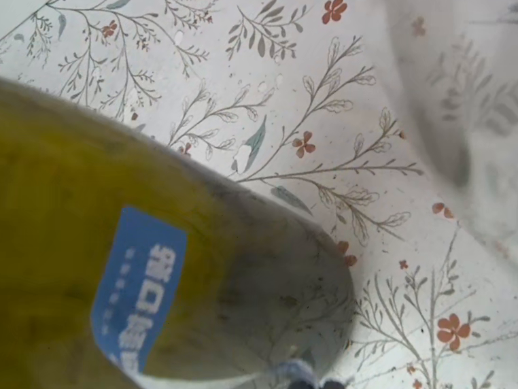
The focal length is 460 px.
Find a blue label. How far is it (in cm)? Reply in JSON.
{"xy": [143, 268], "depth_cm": 10.2}
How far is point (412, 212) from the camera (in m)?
0.21
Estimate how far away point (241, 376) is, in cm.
14.2
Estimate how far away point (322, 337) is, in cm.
18.6
